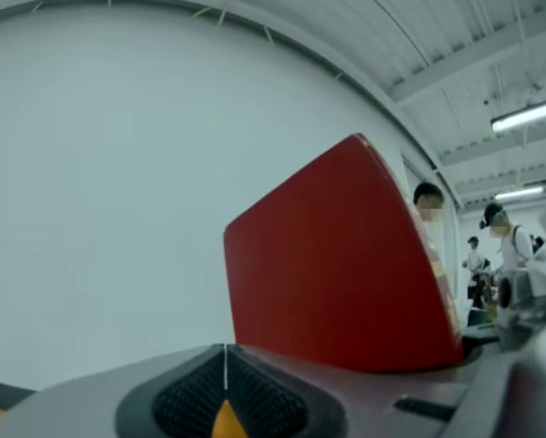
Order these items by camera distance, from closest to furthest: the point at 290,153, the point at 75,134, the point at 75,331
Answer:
the point at 75,331
the point at 75,134
the point at 290,153

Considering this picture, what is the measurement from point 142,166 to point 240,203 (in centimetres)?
40.0

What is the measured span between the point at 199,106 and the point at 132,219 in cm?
57.4

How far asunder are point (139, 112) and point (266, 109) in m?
0.617

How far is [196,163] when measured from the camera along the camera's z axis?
2.289 feet

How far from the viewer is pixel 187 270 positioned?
0.586 metres

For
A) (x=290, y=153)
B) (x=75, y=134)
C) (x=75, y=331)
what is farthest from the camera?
(x=290, y=153)

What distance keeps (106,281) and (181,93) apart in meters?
0.835

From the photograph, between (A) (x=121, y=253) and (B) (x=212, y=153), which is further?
(B) (x=212, y=153)

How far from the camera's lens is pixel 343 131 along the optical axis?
4.435ft

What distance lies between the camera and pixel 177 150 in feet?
2.191

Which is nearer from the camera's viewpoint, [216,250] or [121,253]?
[121,253]

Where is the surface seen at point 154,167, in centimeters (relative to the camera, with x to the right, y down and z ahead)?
(-41.5, -20.1, 60.5)

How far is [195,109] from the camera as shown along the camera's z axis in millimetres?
751

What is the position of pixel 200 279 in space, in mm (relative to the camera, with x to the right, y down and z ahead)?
(-249, 207, 603)

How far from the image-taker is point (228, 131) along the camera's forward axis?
2.675 feet

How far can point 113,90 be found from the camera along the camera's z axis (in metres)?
0.564

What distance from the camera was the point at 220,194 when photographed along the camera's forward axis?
2.373ft

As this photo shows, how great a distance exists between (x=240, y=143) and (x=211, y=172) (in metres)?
0.212

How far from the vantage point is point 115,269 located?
17.94 inches

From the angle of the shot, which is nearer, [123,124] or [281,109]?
[123,124]

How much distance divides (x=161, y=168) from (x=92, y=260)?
1.305 feet

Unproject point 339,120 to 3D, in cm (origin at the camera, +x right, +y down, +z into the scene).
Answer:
(49.5, -71.3, 136.4)
